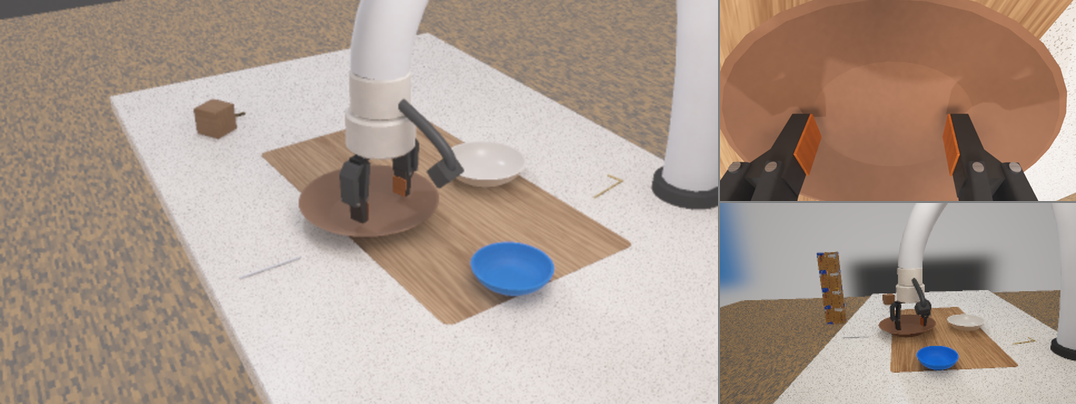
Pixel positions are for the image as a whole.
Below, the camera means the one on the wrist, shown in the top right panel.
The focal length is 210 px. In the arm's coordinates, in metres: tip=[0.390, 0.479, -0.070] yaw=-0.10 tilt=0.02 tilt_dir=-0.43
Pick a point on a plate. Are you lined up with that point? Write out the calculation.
Plate: pixel (891, 92)
Spot straight below the gripper: (881, 111)
Offset right in the picture ≈ 0.005 m
Offset up in the picture ≈ 0.016 m
Picture right, in the arm's axes = (cos(yaw), sin(yaw)) = (cos(-0.10), sin(-0.10)) = (0.995, -0.100)
Picture up, in the arm's axes = (-sin(yaw), cos(yaw)) = (0.100, 0.995)
Move = offset right * picture right + offset up * picture up = 0.005 * (0.995, -0.100) + 0.016 * (0.100, 0.995) = (0.007, 0.015) m
New position = tip + move = (0.390, 0.479) + (0.007, 0.015) = (0.397, 0.494) m
Length of the move = sqrt(0.007^2 + 0.015^2) = 0.017 m
Lined up (within 0.02 m)? 0.017 < 0.02, so yes
